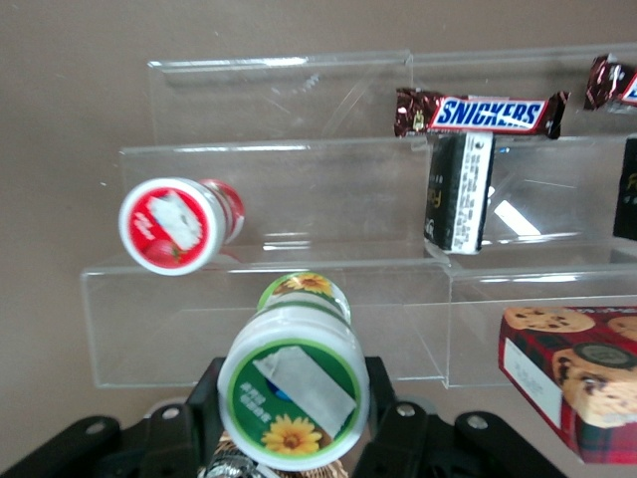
Estimate depth: the gum at (293,383).
=> 12.9 cm
Need the closer of the point at (285,380) and the point at (524,247) to the camera.
=> The point at (285,380)
Estimate the camera's range to the point at (32,84).
=> 36.3 cm
depth from camera for the point at (527,246)
=> 35.2 cm
